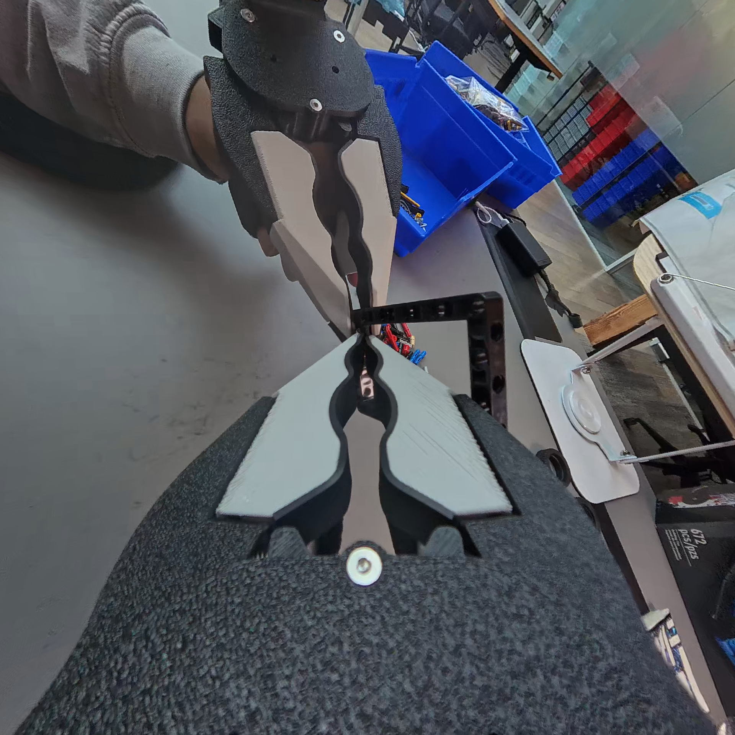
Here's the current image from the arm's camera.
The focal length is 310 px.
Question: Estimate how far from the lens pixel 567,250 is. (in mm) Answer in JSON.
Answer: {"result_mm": 3080}

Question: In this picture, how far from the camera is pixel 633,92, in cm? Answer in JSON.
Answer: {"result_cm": 349.8}

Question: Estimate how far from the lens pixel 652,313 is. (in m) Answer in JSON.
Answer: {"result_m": 2.027}

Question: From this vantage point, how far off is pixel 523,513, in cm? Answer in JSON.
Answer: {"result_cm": 6.4}

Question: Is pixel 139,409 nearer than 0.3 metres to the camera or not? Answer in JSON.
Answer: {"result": true}

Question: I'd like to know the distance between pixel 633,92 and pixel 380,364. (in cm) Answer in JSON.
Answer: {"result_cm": 550.1}

